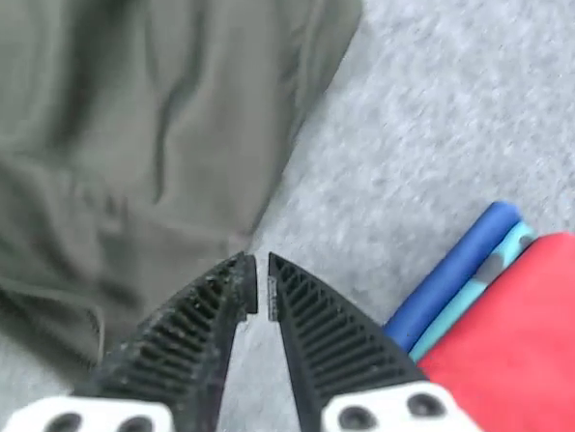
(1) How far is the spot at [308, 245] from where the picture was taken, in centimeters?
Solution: 23.2
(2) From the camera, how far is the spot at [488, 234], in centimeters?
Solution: 24.8
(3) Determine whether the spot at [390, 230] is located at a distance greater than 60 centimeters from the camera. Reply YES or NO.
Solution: NO
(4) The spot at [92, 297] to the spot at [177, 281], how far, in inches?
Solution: 1.5
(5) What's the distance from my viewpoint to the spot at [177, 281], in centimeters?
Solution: 21.6
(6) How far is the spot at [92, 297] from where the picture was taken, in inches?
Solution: 8.1
